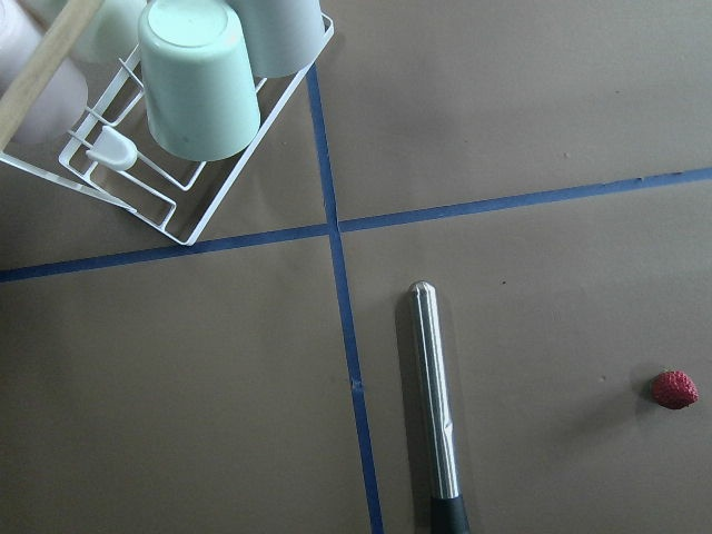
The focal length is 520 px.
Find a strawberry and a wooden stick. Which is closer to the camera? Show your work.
Strawberry: at (673, 388), depth ≈ 40.5 cm
Wooden stick: at (65, 33), depth ≈ 28.3 cm
Comparison: 28.3 < 40.5
Closer: wooden stick
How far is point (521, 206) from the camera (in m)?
0.438
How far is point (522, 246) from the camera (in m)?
0.436
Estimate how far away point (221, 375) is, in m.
0.431
